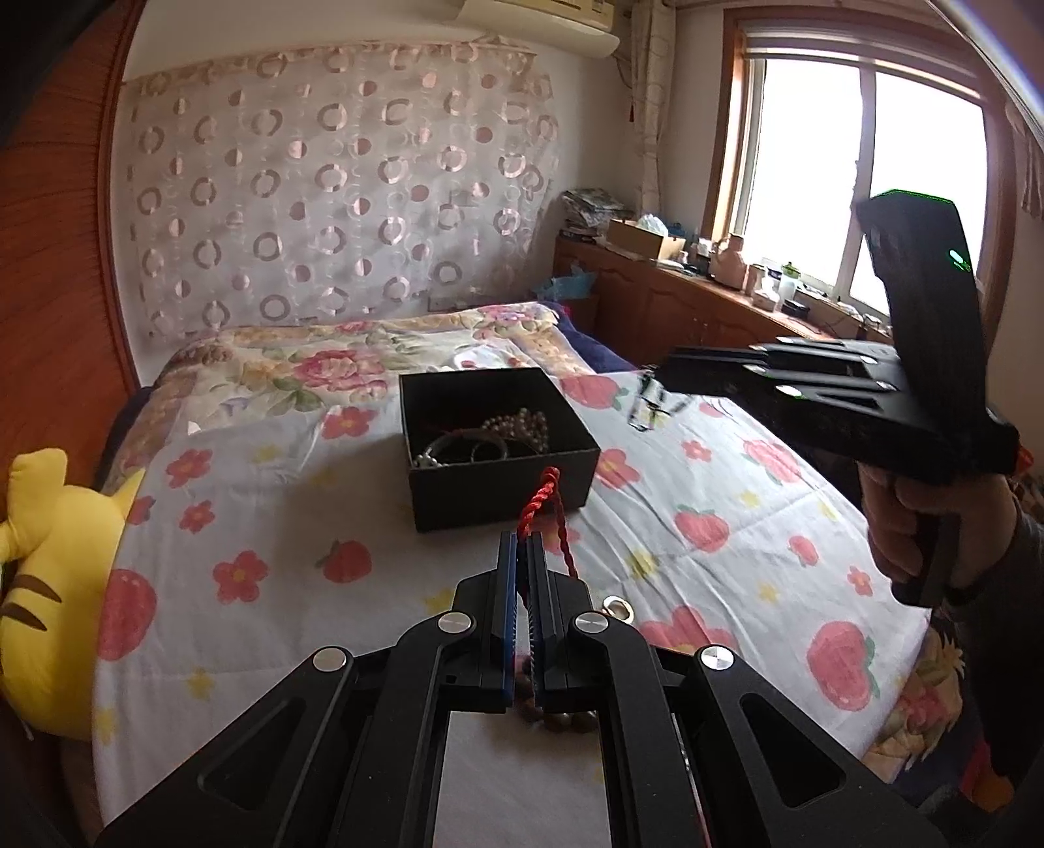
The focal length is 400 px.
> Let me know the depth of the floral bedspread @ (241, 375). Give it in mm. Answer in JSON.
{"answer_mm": 897}
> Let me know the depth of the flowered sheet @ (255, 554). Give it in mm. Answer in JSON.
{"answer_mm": 225}
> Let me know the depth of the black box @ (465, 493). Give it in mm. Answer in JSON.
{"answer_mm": 253}
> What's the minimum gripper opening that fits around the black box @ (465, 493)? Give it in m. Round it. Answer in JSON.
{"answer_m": 0.15}
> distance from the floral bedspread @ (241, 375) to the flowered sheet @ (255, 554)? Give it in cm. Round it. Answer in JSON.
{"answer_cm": 93}
